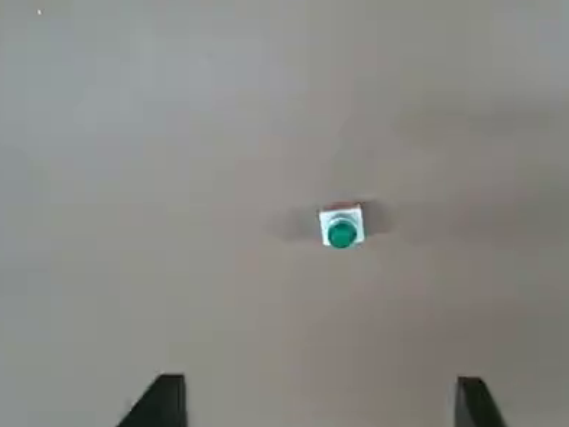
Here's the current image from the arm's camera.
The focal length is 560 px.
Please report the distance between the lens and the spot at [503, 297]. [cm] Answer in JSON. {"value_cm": 53.8}
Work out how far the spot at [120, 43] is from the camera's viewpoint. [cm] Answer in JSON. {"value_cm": 52.9}
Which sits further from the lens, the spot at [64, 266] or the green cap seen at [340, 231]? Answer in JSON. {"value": "spot at [64, 266]"}
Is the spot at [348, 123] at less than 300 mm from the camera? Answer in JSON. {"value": false}
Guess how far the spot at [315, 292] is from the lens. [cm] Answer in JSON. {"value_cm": 55.7}
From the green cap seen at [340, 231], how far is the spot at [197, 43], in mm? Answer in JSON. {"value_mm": 217}
